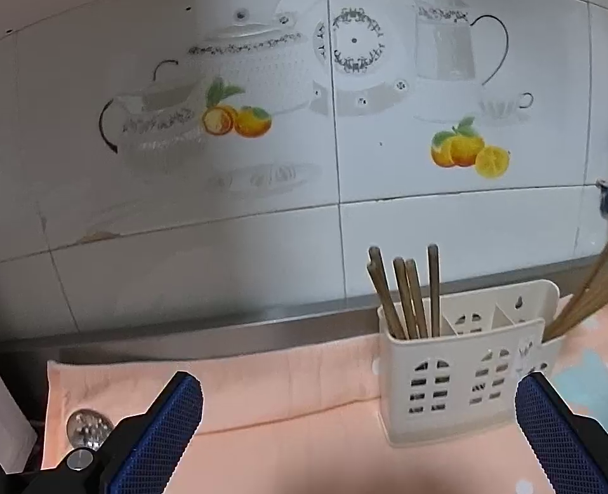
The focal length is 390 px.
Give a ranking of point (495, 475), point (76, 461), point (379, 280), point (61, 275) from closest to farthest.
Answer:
1. point (76, 461)
2. point (379, 280)
3. point (495, 475)
4. point (61, 275)

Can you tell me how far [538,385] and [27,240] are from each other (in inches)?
18.79

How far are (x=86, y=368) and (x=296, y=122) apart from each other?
349 mm

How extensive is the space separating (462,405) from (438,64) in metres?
0.342

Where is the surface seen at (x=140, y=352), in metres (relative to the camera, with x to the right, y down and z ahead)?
(-0.187, 0.114, 0.402)

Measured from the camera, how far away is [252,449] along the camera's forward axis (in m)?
0.376

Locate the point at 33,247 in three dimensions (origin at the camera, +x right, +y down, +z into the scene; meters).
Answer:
(-0.314, -0.004, 0.372)

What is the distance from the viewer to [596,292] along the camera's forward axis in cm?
29.5

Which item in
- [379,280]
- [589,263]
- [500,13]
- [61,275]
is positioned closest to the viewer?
[379,280]

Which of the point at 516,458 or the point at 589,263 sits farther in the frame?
the point at 589,263

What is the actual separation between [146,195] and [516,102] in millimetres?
405

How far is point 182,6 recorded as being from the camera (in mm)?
305

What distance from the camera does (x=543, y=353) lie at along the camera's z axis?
325 millimetres

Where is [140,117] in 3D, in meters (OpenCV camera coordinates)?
(-0.160, -0.124, 0.341)

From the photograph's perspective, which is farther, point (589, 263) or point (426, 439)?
point (589, 263)

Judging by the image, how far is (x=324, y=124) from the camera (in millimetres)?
363

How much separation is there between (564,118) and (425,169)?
199mm

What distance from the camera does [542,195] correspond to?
1.356 feet

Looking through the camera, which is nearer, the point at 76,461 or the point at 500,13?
the point at 76,461

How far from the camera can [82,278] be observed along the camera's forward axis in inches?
15.45

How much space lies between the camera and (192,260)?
1.312 feet

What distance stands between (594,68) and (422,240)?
0.325 metres

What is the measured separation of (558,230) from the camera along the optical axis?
434 mm
